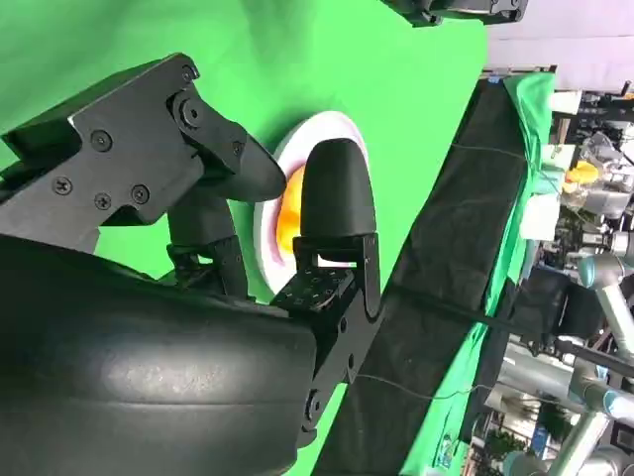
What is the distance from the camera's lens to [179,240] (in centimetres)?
13.9

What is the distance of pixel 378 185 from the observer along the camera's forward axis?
49.7cm

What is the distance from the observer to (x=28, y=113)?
18.5 cm

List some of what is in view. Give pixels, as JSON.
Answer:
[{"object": "plate", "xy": [298, 137]}]

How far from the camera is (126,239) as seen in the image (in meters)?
0.23

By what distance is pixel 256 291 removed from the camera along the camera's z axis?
1.142 ft

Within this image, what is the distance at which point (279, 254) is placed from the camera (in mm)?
344

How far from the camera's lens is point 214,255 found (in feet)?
0.46

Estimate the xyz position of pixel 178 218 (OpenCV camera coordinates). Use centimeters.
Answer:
(-4.9, -0.6, 13.6)

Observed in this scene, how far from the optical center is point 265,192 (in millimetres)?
131
